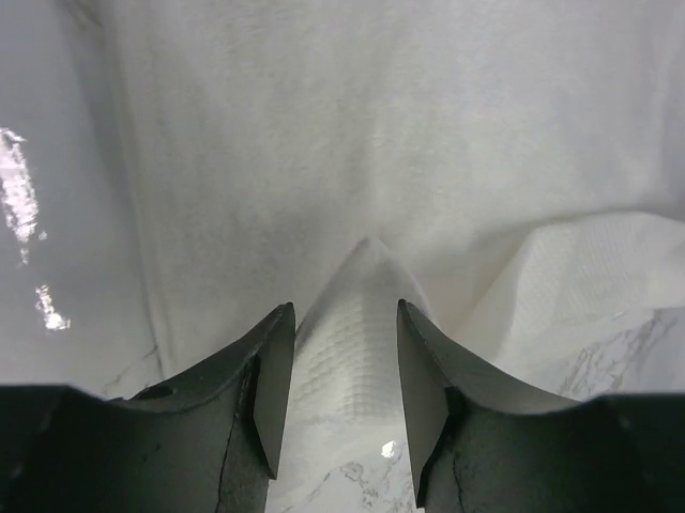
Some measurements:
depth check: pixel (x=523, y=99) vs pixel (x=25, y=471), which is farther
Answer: pixel (x=523, y=99)
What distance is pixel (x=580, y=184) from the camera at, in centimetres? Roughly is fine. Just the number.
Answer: 24
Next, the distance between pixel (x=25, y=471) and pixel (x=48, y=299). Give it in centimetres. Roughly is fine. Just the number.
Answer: 13
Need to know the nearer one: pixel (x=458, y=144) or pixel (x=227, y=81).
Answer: pixel (x=227, y=81)
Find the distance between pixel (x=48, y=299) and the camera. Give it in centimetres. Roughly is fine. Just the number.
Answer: 14
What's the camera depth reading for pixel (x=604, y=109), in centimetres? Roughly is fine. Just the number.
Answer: 23
